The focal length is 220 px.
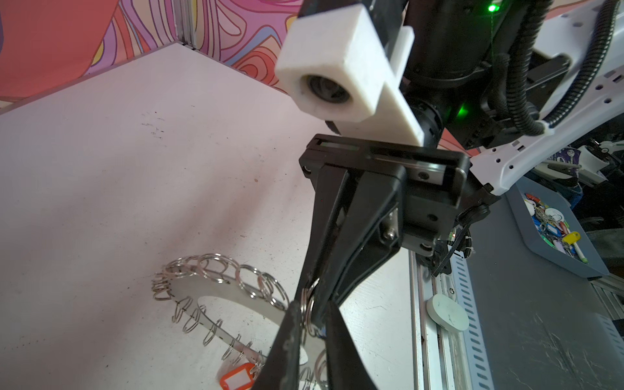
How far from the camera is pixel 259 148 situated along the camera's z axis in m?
0.47

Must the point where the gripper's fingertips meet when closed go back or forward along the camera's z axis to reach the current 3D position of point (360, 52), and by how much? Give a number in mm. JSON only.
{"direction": "back", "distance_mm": 26}

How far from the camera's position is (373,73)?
0.08 meters

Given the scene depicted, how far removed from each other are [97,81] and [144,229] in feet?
1.15

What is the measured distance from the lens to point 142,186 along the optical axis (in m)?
0.34

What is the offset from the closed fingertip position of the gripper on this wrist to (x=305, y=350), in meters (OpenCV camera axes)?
(-0.004, 0.030, 0.025)

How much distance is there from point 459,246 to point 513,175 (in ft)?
0.62

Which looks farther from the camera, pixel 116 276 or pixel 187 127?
pixel 187 127

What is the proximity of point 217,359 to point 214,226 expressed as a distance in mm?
161

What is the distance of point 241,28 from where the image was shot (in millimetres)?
613

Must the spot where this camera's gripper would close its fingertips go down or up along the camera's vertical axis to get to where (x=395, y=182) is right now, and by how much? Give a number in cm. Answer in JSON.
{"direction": "up", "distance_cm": 5.6}

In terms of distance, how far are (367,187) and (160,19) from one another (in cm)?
75.1

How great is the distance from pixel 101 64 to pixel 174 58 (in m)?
0.15

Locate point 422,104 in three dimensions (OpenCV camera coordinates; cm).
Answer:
(8.1, -6.1, 16.3)

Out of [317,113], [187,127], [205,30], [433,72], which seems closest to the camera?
[317,113]

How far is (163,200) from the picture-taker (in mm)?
336

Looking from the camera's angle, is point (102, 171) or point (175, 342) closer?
point (175, 342)

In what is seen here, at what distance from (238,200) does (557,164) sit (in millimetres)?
955

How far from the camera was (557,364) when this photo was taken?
0.38 meters

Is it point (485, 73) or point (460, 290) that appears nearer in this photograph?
point (485, 73)

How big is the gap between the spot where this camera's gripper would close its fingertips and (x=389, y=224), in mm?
69

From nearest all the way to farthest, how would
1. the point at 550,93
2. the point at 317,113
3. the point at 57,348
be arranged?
1. the point at 317,113
2. the point at 550,93
3. the point at 57,348

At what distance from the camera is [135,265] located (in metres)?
0.28

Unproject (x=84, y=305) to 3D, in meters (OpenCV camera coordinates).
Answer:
(-0.252, 0.117, 0.239)

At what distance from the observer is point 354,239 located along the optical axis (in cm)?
11.4

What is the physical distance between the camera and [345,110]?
86 millimetres

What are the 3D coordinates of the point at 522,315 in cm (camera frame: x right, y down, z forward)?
(39.8, 22.1, 41.7)
